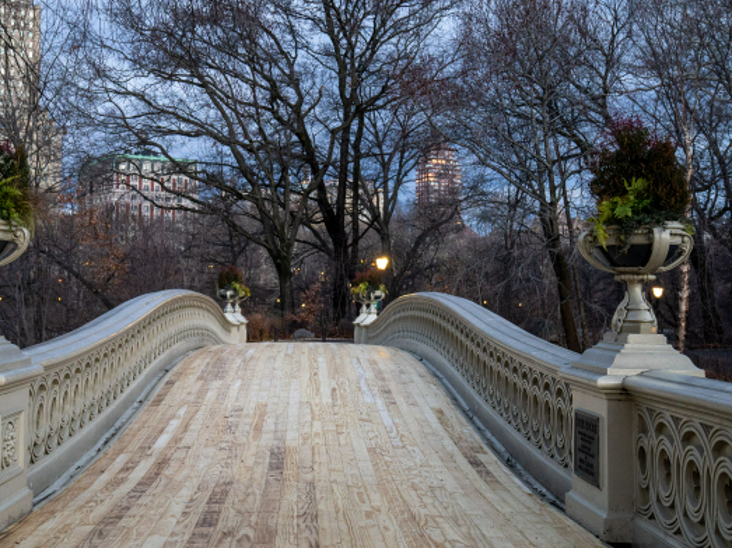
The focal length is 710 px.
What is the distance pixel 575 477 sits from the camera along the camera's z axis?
4.80 m

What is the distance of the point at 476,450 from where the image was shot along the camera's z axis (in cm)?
655

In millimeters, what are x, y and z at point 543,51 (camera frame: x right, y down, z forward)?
(4142, -5231, 16732)

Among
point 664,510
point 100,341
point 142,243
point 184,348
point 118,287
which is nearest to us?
point 664,510

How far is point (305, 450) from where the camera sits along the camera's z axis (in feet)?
20.6

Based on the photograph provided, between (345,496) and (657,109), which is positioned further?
(657,109)

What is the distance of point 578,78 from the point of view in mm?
19108

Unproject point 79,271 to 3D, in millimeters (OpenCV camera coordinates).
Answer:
(-9578, -63, 22946)

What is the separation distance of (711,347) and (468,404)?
19.5 meters

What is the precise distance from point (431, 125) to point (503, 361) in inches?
474

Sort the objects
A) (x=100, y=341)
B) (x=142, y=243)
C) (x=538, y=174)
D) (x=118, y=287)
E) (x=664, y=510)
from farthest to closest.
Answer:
(x=142, y=243), (x=118, y=287), (x=538, y=174), (x=100, y=341), (x=664, y=510)

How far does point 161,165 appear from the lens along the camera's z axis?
25034 millimetres

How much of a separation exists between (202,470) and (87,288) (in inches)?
765

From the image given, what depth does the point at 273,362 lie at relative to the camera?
10.5m

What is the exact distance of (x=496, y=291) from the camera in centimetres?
1899

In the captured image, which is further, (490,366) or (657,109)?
(657,109)

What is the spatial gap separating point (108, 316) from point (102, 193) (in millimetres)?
16371

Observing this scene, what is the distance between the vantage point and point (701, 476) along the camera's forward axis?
3578 millimetres

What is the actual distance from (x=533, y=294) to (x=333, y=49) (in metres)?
12.5

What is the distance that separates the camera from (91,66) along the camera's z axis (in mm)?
19398

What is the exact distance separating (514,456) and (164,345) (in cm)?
602

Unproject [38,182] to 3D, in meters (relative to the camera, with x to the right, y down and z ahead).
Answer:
(-8.35, -2.33, 17.38)

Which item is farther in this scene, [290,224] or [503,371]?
[290,224]
